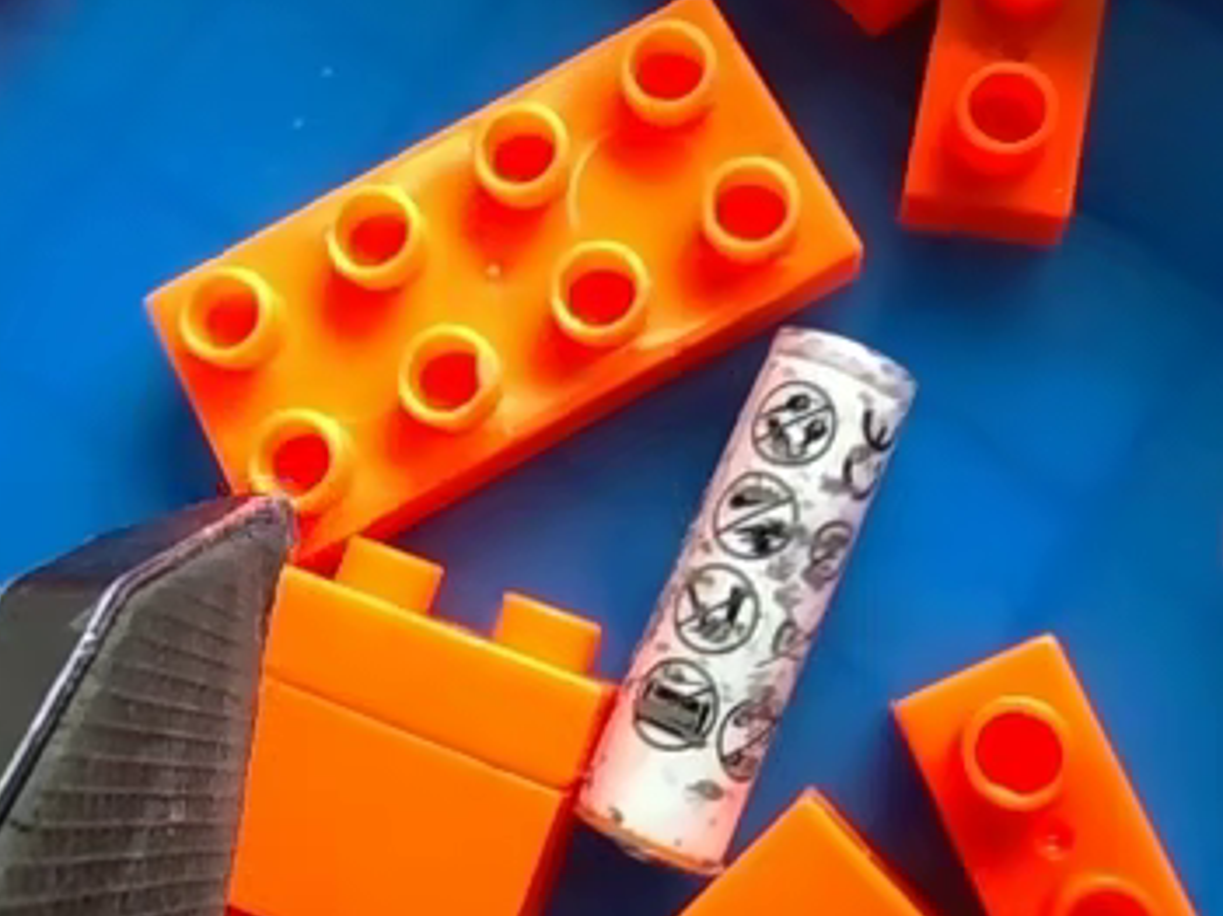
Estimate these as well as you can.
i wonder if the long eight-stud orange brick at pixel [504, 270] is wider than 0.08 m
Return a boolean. false
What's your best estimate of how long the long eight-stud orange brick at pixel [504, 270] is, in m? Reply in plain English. Roughly 0.064 m.
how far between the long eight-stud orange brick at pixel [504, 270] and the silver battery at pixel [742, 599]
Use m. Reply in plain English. Looks like 0.039 m.
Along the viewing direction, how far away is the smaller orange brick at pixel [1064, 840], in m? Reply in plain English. 0.117 m from the camera.
